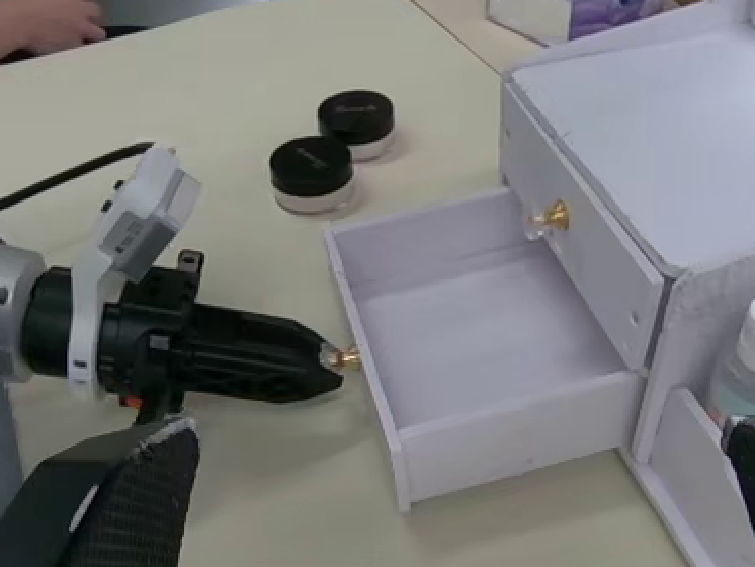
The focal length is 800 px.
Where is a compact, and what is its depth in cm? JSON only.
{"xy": [310, 171], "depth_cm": 48.7}
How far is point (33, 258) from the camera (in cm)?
34.8
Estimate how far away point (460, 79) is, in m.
0.61
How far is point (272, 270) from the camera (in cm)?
45.9
